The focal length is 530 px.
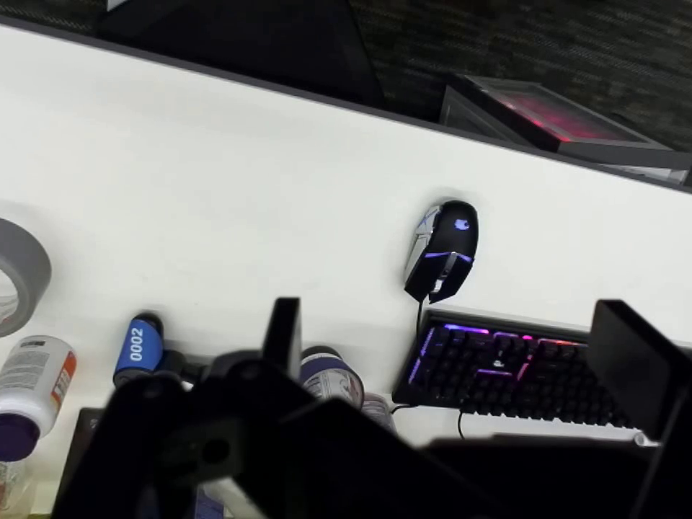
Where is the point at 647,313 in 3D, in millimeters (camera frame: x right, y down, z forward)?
(381, 68, 665)

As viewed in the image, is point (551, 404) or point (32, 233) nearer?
point (32, 233)

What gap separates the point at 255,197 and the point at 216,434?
0.40 metres

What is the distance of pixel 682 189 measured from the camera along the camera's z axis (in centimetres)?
58.3

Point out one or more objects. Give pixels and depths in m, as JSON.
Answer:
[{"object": "tape", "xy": [32, 264], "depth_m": 0.467}]

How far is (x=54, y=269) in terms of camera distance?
501 millimetres

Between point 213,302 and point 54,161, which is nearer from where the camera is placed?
point 54,161

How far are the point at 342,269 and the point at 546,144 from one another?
0.48 meters

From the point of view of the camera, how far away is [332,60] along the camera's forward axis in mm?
1090

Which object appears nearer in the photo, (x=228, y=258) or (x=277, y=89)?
(x=277, y=89)

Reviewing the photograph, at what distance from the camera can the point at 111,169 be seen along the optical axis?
18.19 inches

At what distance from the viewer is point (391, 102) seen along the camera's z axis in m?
1.31

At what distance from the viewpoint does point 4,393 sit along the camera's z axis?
472 millimetres

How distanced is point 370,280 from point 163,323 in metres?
0.22

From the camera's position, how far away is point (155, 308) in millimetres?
540

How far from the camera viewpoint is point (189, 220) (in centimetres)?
49.8

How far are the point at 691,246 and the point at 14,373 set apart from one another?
2.419 feet

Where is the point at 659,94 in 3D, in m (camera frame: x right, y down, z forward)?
(0.857, -0.452, 1.437)
